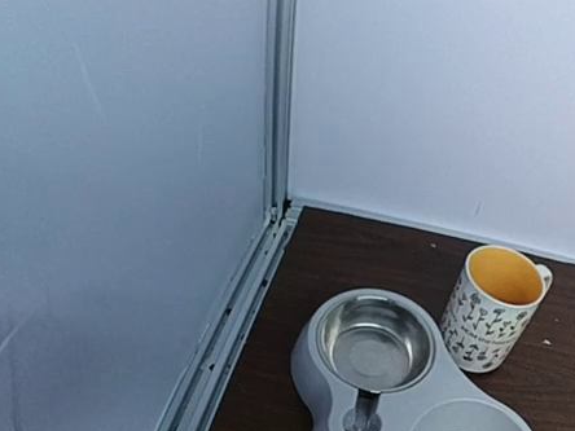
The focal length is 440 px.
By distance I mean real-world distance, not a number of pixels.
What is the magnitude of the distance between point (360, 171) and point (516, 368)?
14.12 inches

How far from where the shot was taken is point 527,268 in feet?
1.315

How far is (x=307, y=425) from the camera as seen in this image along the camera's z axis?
38.4cm

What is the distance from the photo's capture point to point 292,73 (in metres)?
0.590

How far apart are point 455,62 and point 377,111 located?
129 mm

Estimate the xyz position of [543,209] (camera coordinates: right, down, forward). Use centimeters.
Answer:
(38.6, -1.7, 58.1)

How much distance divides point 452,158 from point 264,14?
32.5 centimetres

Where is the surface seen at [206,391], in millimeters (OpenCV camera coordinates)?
(-85, 177, 412)

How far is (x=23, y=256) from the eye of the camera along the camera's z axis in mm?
208

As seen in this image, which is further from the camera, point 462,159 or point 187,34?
point 462,159

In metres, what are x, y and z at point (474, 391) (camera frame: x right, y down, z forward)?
(0.173, 0.163, 0.355)

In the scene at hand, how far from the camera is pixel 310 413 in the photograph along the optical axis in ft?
1.294

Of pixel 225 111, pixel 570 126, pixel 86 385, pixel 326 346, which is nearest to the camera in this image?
pixel 86 385

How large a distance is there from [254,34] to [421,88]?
0.230 m

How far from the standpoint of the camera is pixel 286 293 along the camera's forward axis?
527mm

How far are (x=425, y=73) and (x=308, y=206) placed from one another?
0.276 metres

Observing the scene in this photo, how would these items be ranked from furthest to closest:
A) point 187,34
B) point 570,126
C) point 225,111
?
1. point 570,126
2. point 225,111
3. point 187,34

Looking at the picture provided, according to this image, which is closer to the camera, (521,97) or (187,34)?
(187,34)

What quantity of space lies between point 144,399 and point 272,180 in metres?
0.399

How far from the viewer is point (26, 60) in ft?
0.607

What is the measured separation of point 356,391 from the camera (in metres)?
0.360

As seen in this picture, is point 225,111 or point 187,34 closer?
point 187,34

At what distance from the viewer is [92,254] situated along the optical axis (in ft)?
0.891
